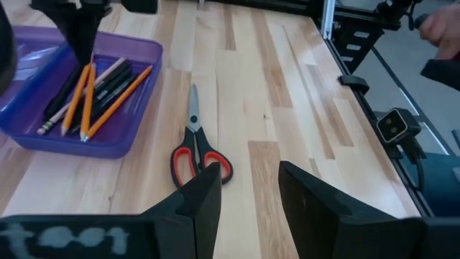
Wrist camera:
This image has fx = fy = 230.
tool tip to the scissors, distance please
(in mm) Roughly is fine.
~199 millimetres
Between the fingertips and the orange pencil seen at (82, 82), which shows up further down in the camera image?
the fingertips
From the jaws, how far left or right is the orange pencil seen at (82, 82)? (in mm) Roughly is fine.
left by 228 millimetres
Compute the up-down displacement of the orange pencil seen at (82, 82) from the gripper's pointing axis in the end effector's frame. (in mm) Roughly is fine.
up by 8 millimetres
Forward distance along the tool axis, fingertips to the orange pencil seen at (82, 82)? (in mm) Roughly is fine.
~243 millimetres
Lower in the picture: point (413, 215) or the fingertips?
point (413, 215)
